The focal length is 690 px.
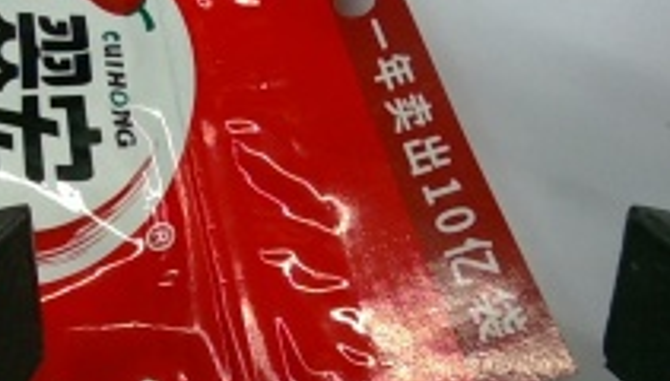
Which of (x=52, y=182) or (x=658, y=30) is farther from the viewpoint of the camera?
(x=658, y=30)

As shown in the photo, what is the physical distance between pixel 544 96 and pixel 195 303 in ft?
0.26

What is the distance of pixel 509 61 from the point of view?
0.473ft

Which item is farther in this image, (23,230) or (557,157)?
(557,157)

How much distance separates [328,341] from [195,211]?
0.03 m

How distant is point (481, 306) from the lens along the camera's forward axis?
0.10 meters

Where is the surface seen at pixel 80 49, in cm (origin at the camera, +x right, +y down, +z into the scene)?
(-5.1, -2.8, 13.3)

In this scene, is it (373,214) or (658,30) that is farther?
(658,30)

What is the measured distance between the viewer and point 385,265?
0.11 m

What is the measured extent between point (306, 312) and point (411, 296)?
0.02m

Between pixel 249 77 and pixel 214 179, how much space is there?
0.89 inches

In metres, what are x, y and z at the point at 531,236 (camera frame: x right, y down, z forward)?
(0.034, 0.008, 0.125)

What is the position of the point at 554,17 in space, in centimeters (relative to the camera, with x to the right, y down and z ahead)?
(4.6, -3.7, 15.1)

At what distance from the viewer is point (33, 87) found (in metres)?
0.13

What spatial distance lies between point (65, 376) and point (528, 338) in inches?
2.70

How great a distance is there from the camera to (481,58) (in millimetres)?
144

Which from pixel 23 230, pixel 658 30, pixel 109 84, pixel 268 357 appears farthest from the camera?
pixel 658 30

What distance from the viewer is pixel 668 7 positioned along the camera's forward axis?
156mm

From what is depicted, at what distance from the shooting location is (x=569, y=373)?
0.318 ft

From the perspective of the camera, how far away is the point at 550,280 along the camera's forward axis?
0.12 meters

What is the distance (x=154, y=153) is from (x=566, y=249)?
74mm

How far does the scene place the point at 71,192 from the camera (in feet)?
0.38

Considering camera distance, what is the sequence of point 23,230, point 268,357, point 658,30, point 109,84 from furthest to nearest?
1. point 658,30
2. point 109,84
3. point 268,357
4. point 23,230
